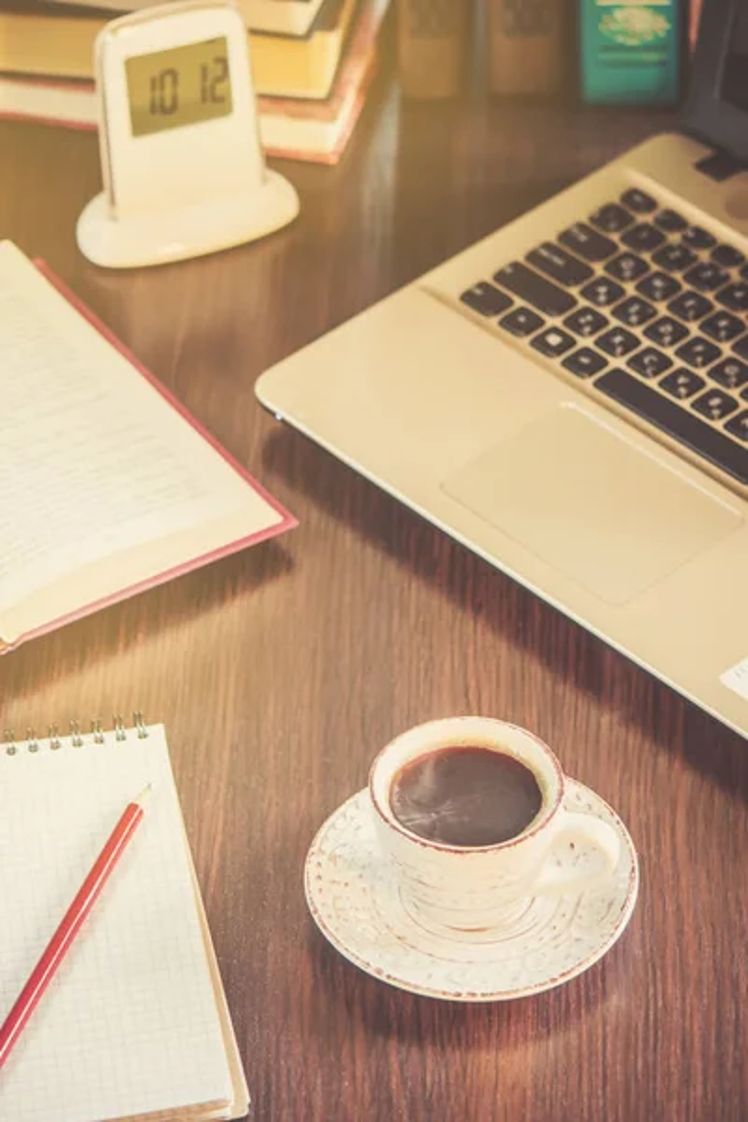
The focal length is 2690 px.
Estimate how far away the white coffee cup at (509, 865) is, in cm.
105.3
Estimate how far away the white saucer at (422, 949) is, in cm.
106.3
